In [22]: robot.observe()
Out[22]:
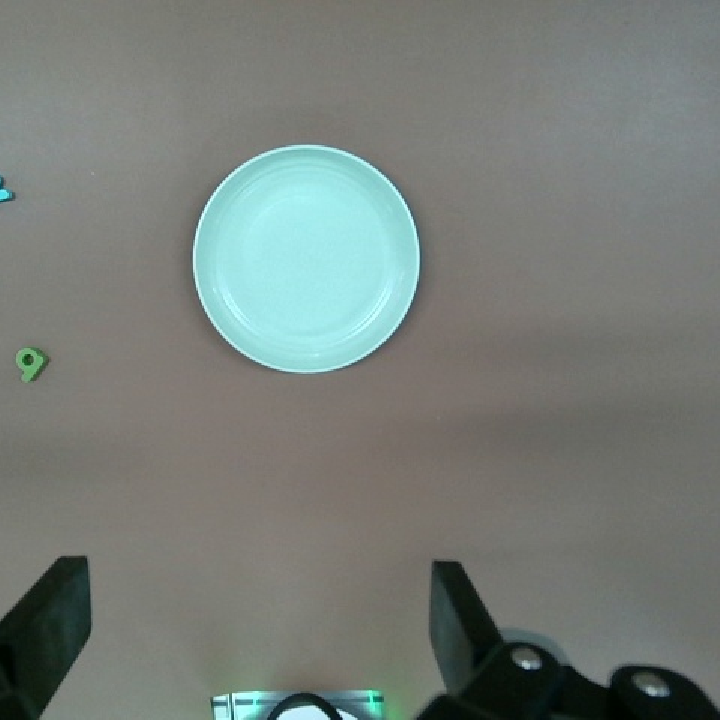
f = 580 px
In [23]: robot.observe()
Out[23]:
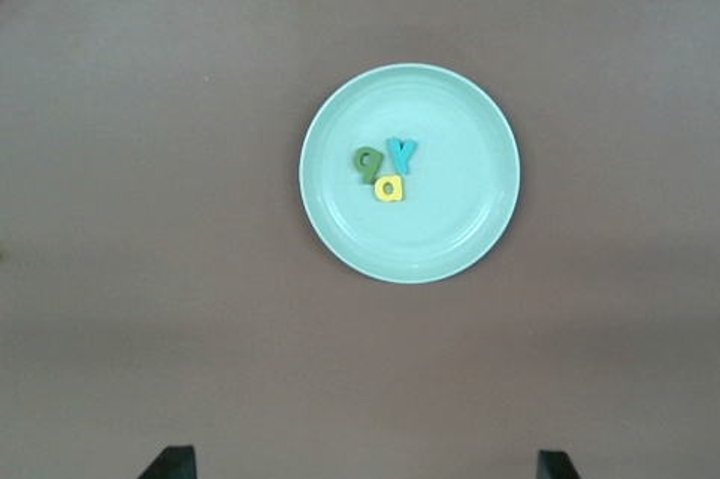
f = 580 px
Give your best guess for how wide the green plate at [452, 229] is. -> 20.0 cm or so.
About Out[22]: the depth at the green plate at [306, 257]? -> That's 53.0 cm.
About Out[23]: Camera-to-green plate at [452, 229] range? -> I'd estimate 55.4 cm.
